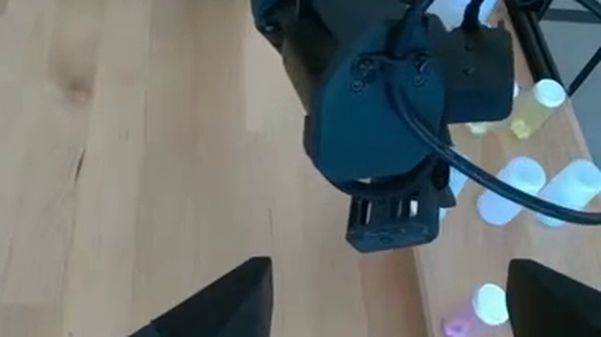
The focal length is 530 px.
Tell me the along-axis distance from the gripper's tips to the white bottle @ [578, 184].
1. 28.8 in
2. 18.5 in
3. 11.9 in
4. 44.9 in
3. 11.9 in
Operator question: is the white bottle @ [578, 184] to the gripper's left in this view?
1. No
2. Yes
1. No
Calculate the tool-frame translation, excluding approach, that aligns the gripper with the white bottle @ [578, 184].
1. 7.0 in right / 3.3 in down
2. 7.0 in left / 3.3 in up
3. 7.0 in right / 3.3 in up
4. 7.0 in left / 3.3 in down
1. 7.0 in right / 3.3 in down
